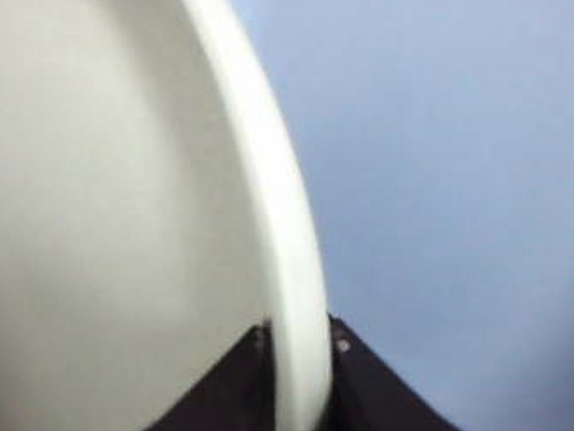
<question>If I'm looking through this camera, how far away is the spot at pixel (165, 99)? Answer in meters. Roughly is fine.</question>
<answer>The distance from the camera to the spot at pixel (165, 99) is 0.15m.</answer>
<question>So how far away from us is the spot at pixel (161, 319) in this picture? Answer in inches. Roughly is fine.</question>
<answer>The spot at pixel (161, 319) appears at a camera distance of 6in.</answer>
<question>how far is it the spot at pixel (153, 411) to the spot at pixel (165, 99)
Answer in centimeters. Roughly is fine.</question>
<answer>The spot at pixel (153, 411) and the spot at pixel (165, 99) sit about 6cm from each other.</answer>
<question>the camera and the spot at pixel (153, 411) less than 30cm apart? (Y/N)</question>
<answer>Y</answer>
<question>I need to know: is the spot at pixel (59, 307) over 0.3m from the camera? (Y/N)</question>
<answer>N</answer>
